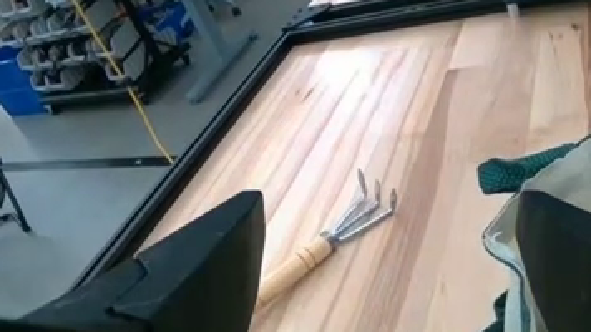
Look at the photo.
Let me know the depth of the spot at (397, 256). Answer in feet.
1.3ft
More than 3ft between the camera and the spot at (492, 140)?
no
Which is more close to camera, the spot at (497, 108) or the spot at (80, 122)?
the spot at (497, 108)
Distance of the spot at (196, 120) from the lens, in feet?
8.5ft
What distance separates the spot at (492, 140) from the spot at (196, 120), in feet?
7.4ft
